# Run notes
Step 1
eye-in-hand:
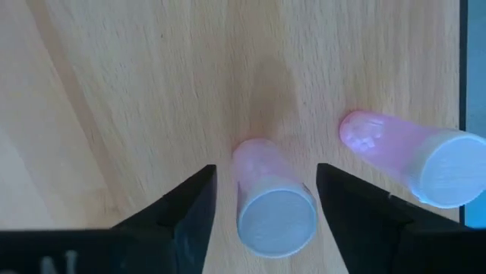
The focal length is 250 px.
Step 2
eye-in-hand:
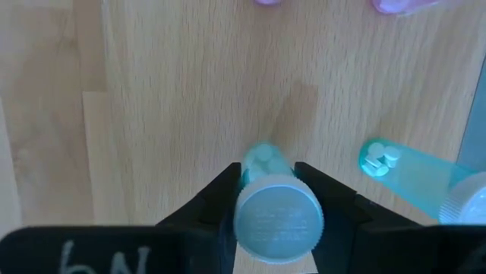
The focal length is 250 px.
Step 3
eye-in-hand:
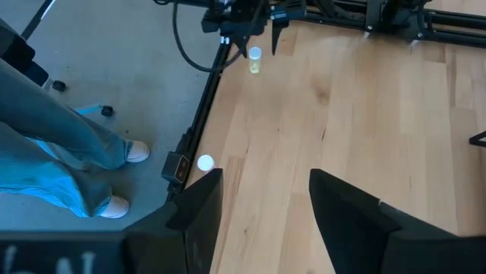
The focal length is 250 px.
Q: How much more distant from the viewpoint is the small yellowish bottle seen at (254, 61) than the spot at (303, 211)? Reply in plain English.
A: Looks like 7.5 cm.
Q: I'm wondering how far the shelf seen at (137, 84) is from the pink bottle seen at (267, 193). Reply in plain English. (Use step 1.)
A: About 8.5 cm.
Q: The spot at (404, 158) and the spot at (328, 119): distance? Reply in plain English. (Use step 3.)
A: Around 15.7 cm.
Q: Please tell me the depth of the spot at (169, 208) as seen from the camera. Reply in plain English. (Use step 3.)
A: Close to 6.7 cm.
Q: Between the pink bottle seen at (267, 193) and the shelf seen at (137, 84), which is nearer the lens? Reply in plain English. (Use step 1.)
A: the pink bottle
